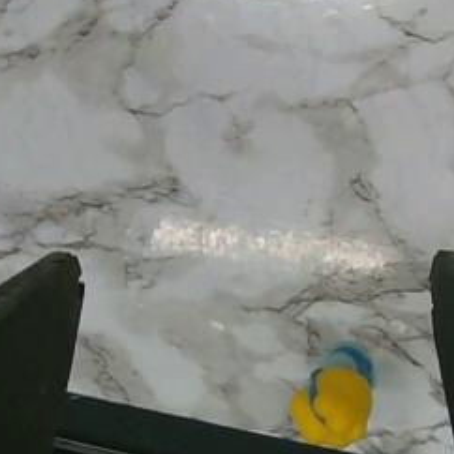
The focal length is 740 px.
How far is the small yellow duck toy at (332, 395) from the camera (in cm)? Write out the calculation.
Real size ≈ 3.1 cm
Edges: (295, 395), (372, 395)
Apparent size = 372 − 295 = 77 px
Depth = focal length × real size ÷ apparent size = 740 × 3.1 ÷ 77 = 29.8 cm
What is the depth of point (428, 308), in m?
0.320
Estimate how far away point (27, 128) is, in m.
0.363
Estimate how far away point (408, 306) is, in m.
0.322
